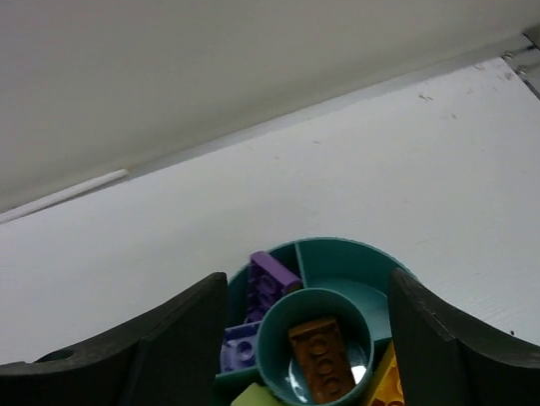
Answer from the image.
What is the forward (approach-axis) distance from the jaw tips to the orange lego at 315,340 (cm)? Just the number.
1.9
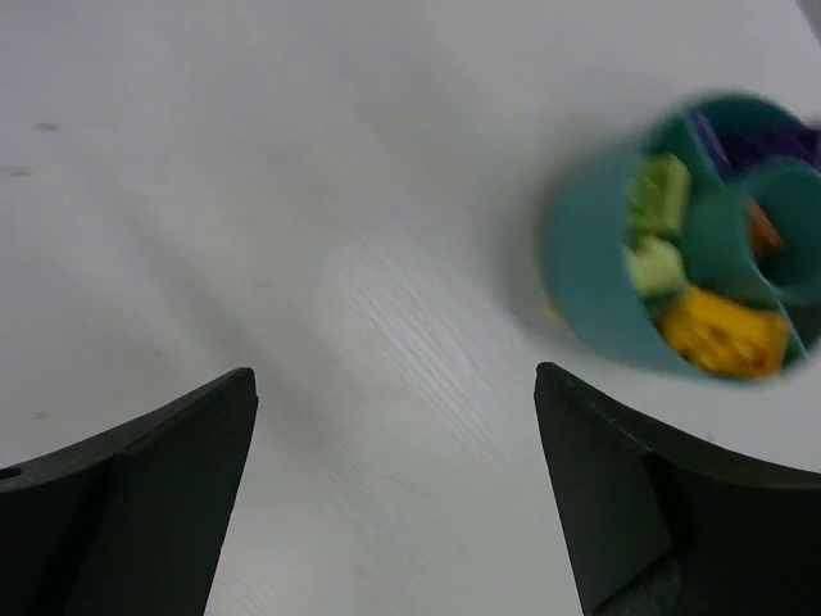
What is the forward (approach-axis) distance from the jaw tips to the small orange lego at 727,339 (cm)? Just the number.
5.2
